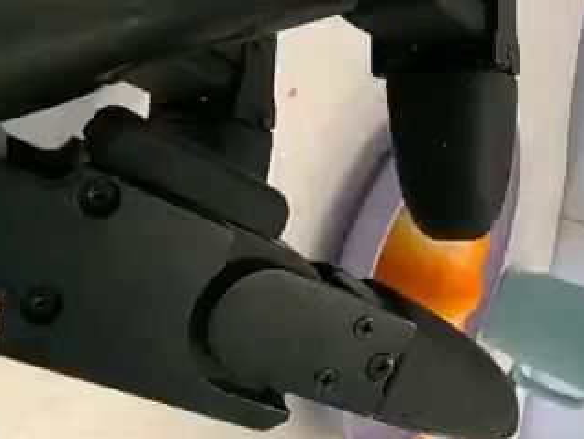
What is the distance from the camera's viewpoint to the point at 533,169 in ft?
1.991

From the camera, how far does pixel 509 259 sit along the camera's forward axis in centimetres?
62.8

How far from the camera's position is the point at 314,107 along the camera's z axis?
29.5 cm

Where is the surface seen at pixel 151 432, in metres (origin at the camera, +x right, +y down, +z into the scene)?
(-0.048, 0.074, 0.269)

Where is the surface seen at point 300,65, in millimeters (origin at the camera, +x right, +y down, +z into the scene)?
(3, -59, 277)

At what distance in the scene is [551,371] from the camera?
1.903 ft

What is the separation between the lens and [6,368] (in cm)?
20.6

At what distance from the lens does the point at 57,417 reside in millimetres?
229

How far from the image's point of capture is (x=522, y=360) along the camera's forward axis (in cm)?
59.5

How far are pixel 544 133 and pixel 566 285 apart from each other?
0.133 m

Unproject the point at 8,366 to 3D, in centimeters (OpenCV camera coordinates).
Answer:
(-7.3, 3.8, 20.7)

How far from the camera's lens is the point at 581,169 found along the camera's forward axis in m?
0.692

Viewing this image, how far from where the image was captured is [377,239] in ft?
1.060
